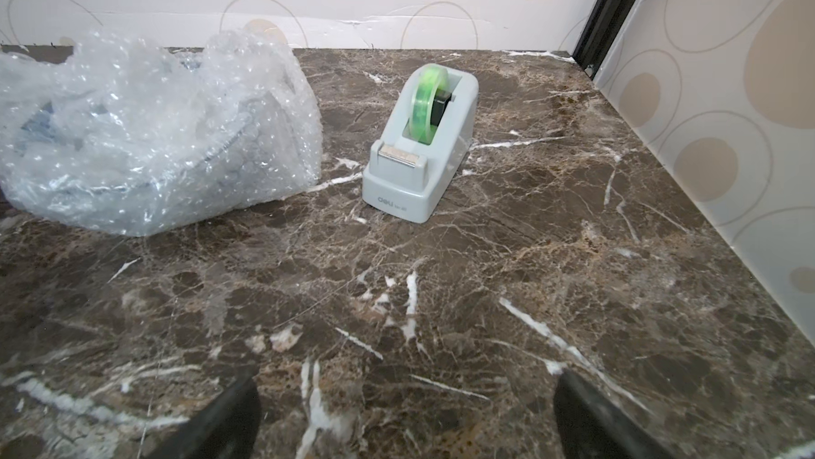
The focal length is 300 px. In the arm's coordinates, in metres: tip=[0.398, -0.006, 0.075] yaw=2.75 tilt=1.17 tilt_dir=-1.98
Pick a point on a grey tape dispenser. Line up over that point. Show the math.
Grey tape dispenser: pixel (420, 145)
Going straight down, the gripper lands at: (401, 426)
Offset right in the image: about 0.008 m
Offset up in the image: about 0.151 m
Image right, in the arm's axes = (cos(yaw), sin(yaw)) = (cos(2.75), sin(2.75)) = (-0.924, 0.382)
Image up, in the arm's axes = (-sin(yaw), cos(yaw)) = (-0.382, -0.924)
Move = offset right * image right + offset up * image up = 0.008 * (-0.924, 0.382) + 0.151 * (-0.382, -0.924) = (-0.065, -0.136) m
New position = tip + move = (0.398, -0.006) + (-0.065, -0.136) = (0.333, -0.142) m
Length of the move = sqrt((-0.065)^2 + (-0.136)^2) = 0.151 m
Lined up already (within 0.02 m)? 0.151 >= 0.02, so no
